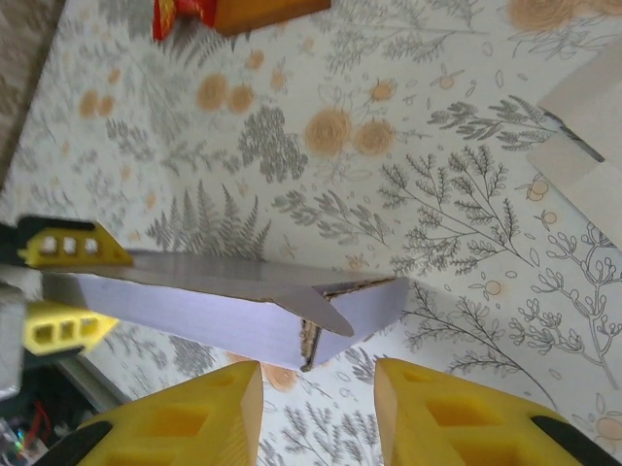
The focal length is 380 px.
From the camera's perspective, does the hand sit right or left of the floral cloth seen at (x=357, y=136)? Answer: Left.
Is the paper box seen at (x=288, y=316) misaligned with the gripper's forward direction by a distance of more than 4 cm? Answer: Nope.
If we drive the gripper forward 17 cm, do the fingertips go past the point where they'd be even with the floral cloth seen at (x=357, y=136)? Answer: Nope.
